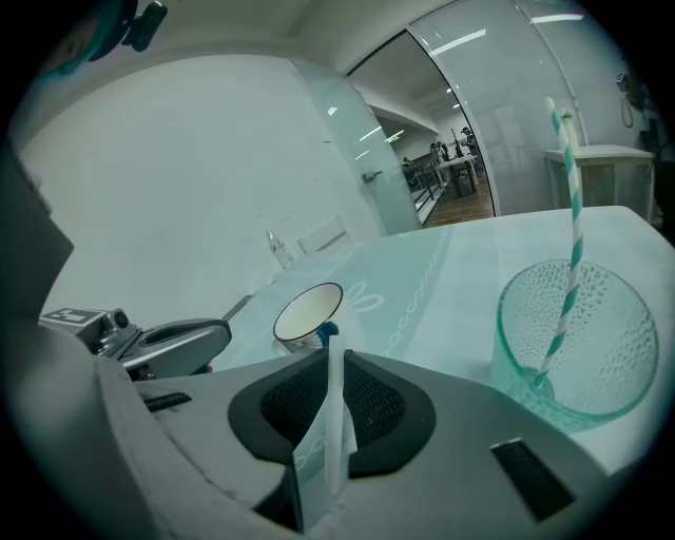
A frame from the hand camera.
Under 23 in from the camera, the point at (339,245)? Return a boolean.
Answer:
False
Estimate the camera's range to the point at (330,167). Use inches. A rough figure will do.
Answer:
Roughly 40 in.
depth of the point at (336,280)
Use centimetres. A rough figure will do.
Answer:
The depth is 39 cm.
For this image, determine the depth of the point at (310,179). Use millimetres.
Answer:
I'd estimate 918 mm.
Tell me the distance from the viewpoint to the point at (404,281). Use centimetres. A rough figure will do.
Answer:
The depth is 26 cm.
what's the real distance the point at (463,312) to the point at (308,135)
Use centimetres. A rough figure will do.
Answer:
roughly 129 cm
